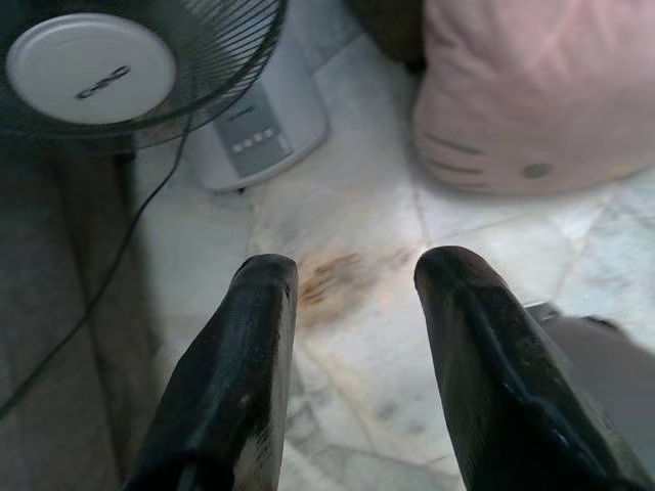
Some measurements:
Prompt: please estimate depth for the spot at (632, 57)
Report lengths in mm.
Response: 336 mm.

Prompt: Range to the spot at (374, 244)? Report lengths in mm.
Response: 653 mm.

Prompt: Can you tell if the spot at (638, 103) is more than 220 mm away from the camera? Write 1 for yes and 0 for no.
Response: 1

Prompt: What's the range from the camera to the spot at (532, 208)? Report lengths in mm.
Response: 604 mm.

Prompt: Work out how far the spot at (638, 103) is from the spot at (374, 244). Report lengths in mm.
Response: 375 mm.

